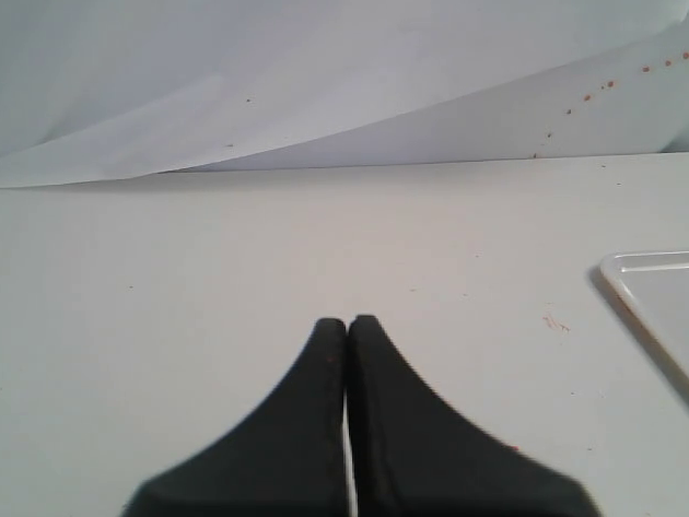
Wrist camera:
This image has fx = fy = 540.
Which one is closer up, pixel (x=517, y=425) or the white tray @ (x=650, y=282)?
(A) the white tray @ (x=650, y=282)
(B) pixel (x=517, y=425)
-> B
Which one is closer up, pixel (x=618, y=230) or pixel (x=514, y=415)?
(A) pixel (x=618, y=230)
(B) pixel (x=514, y=415)
-> B
Which one is closer up, pixel (x=112, y=140) or pixel (x=342, y=301)?
(A) pixel (x=112, y=140)
(B) pixel (x=342, y=301)
-> B
Which one is closer up, pixel (x=141, y=87) or pixel (x=279, y=432)?
(A) pixel (x=141, y=87)
(B) pixel (x=279, y=432)
-> B
Give the 3D distance separating pixel (x=514, y=415) and the white tray @ (x=650, y=282).
(A) 4.8 inches
(B) 7.8 inches
-> B
Now find how far pixel (x=517, y=425) is from pixel (x=112, y=140).
(A) 33.0 inches
(B) 21.7 inches
-> B
distance from pixel (x=342, y=301) to pixel (x=618, y=230)?
(A) 17.1 inches
(B) 11.3 inches
(C) 39.7 inches
(D) 26.1 inches
-> B
